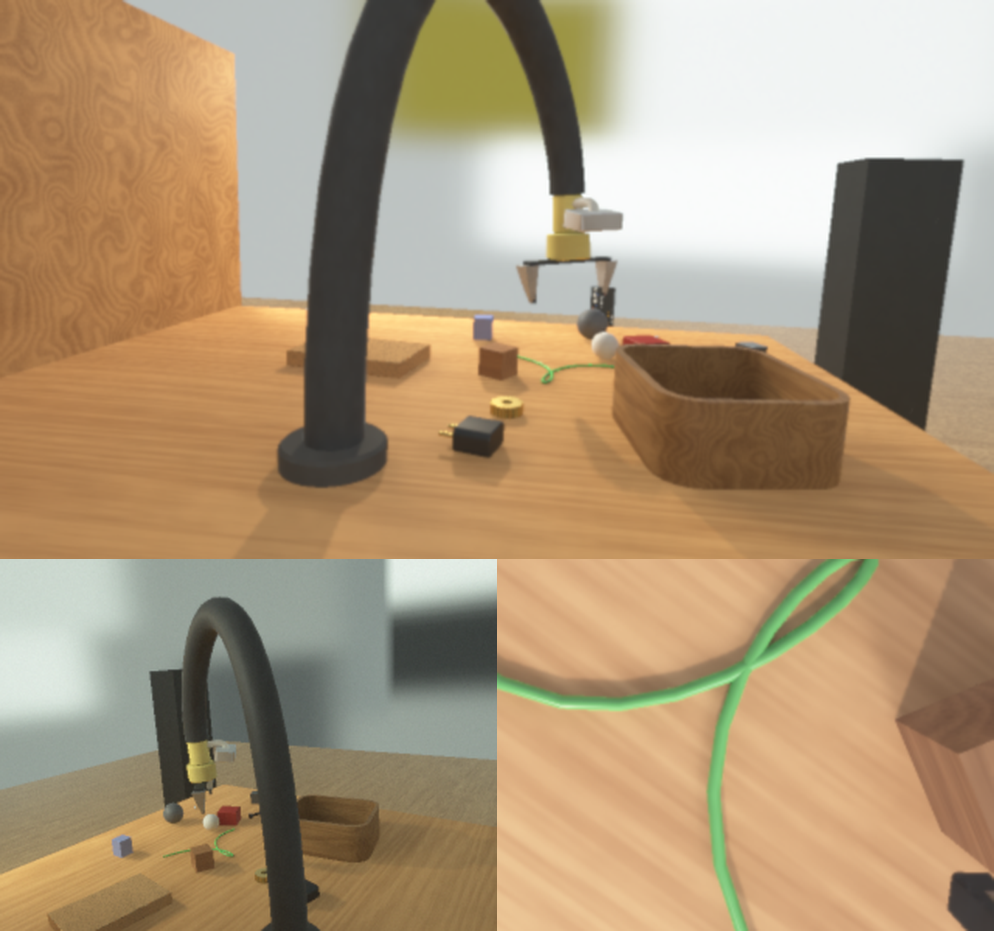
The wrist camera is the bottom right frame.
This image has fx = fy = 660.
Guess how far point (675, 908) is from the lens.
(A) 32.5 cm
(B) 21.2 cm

B

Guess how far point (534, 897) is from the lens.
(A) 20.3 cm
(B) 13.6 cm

A

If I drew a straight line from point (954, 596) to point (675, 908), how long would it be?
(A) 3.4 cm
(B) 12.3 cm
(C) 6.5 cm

B

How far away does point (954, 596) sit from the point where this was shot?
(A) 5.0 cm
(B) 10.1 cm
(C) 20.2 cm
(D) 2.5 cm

C

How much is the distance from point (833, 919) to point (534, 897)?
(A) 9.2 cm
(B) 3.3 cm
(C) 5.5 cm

A

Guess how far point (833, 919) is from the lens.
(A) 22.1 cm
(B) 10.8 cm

A

